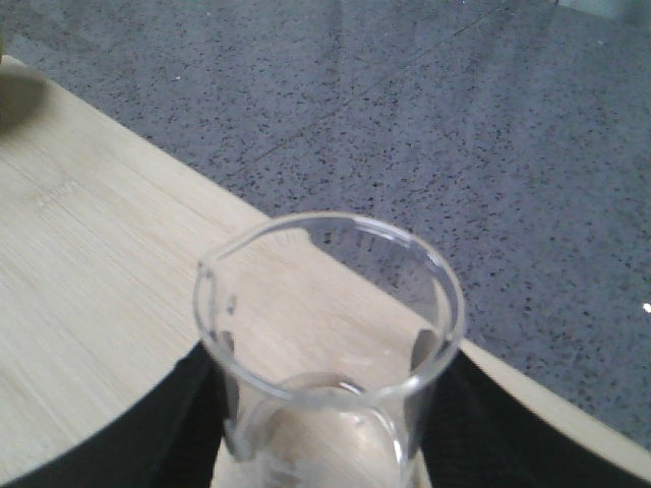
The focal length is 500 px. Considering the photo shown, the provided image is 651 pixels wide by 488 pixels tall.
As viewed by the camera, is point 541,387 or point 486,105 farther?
point 486,105

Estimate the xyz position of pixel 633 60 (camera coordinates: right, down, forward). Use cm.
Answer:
(19.8, -11.3, 32.7)

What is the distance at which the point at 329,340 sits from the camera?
14.9 cm

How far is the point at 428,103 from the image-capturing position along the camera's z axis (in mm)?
289

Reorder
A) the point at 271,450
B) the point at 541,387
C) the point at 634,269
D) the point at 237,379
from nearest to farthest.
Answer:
the point at 237,379 < the point at 271,450 < the point at 541,387 < the point at 634,269

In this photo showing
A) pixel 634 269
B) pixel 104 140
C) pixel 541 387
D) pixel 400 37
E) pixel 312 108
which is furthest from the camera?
pixel 400 37

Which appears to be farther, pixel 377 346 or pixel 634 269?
pixel 634 269

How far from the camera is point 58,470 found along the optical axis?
0.065 m

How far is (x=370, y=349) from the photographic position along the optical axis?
0.480 ft

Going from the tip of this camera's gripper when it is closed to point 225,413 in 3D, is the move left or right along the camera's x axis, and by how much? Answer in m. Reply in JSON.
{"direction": "left", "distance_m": 0.022}

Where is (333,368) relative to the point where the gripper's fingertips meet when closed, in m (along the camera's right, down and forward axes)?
(0.001, 0.007, 0.027)

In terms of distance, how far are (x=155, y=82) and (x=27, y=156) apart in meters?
0.103

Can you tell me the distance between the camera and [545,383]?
0.538 feet

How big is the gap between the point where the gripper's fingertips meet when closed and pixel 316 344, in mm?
31

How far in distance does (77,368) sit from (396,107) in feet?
0.687

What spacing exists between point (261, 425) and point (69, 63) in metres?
0.286

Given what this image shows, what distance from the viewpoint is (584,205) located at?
22.7 cm

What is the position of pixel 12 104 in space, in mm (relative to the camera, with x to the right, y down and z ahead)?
(-156, -63, 247)

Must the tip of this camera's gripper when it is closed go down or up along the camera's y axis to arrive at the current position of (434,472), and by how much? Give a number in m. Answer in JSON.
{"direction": "down", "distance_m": 0.017}

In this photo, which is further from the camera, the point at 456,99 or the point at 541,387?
the point at 456,99

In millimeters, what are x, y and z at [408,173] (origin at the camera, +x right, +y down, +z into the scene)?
(39, -29, 243)

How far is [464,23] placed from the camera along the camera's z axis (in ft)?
1.193

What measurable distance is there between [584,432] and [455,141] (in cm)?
16.4

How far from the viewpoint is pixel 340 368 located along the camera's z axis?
0.472 ft

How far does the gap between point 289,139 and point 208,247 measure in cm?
10.0

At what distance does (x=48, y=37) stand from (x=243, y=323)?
0.970 feet

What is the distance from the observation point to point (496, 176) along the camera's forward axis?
242 millimetres
